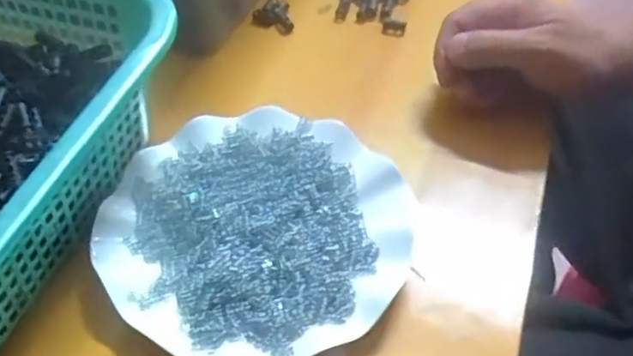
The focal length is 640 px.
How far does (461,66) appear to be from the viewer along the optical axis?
0.451m

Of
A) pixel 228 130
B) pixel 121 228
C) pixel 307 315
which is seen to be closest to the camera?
pixel 307 315

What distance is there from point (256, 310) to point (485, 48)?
0.762 feet

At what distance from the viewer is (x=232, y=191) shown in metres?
0.394

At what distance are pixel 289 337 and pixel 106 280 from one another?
0.109 m

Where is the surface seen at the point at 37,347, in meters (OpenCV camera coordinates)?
(-0.161, 0.098, 0.347)

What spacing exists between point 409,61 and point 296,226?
10.13 inches

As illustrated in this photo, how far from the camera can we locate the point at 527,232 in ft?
1.339

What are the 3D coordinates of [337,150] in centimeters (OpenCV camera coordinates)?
(1.2, -1.6, 41.7)

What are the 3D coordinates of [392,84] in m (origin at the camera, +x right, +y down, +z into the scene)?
(0.065, -0.081, 0.583)

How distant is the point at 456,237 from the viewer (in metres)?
0.396

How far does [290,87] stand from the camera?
21.49 inches

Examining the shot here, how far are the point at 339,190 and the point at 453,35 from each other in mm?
134

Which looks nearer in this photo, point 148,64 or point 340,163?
point 148,64

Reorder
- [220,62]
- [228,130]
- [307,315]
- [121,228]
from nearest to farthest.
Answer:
[307,315], [121,228], [228,130], [220,62]

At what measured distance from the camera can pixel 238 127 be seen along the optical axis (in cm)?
42.9

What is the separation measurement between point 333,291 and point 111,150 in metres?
0.161

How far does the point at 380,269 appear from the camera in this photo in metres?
0.363

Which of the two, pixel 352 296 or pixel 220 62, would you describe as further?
pixel 220 62

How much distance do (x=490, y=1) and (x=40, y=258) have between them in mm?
327

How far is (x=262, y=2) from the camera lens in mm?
541

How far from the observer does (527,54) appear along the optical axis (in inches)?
17.16

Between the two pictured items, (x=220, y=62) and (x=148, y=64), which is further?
(x=220, y=62)
